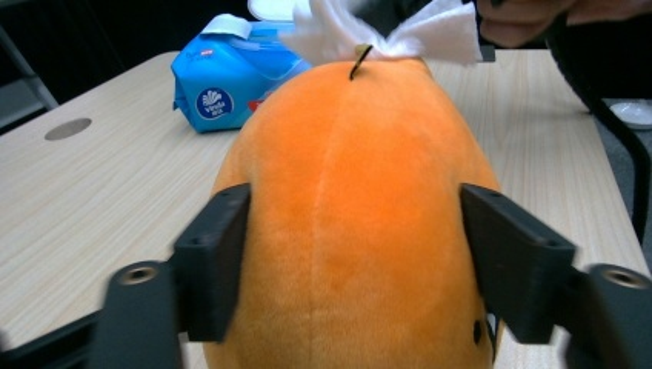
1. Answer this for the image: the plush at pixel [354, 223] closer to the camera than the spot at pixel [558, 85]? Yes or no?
yes
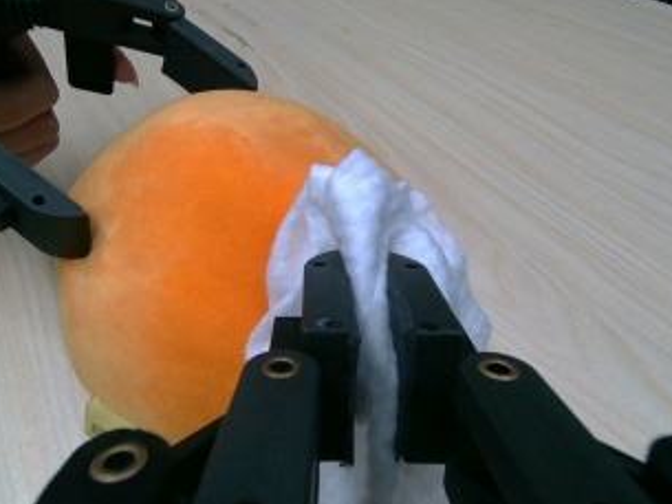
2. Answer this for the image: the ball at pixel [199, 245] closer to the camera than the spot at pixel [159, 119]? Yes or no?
yes
